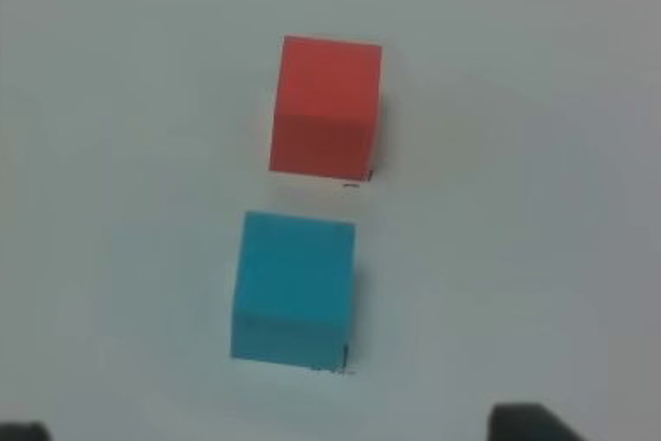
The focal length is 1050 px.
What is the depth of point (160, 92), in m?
0.467
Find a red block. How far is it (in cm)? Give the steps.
Pixel: (327, 95)
Opposite edges: (319, 174), (334, 42)
Span in the image = √((334 − 319)² + (174 − 42)²) = 133 px
True span ≈ 5.4 cm
Depth = focal length × true span / span in the image = 1050 × 5.4 / 133 = 42.6 cm
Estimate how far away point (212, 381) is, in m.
0.390
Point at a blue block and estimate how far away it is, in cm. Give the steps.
Pixel: (293, 297)
Opposite edges: (286, 364), (303, 219)
Span in the image = √((303 − 286)² + (364 − 219)²) = 146 px
True span ≈ 5.5 cm
Depth = focal length × true span / span in the image = 1050 × 5.5 / 146 = 39.6 cm
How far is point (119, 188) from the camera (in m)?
0.437
